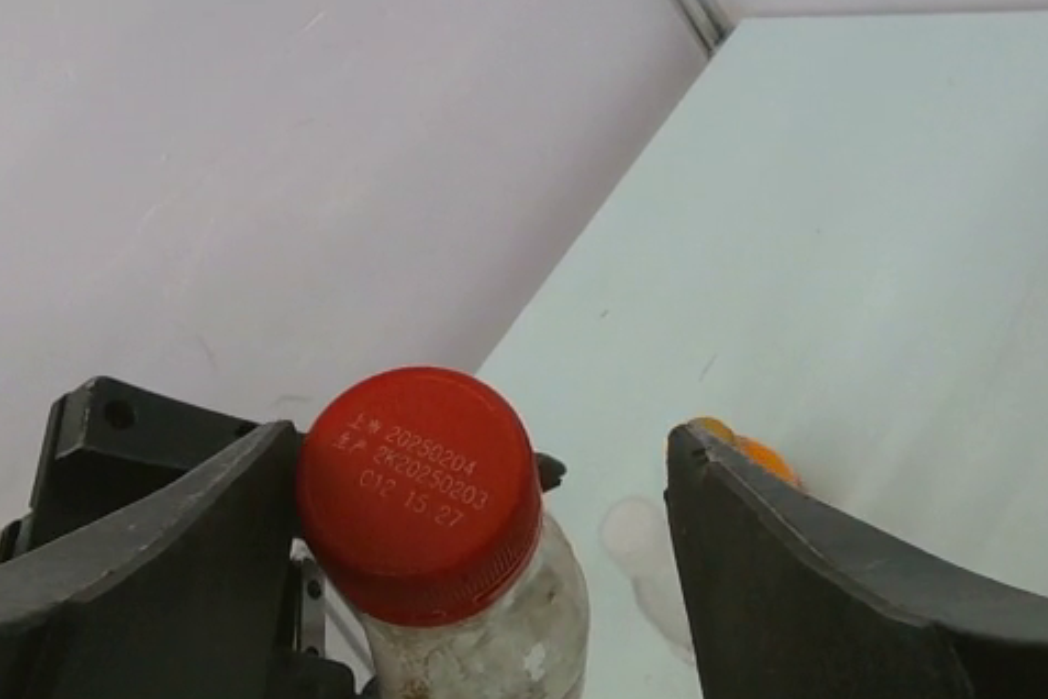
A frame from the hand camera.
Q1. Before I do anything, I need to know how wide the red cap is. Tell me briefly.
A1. Around 0.038 m, I'd say.

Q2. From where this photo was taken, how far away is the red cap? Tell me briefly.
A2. 0.136 m, roughly.

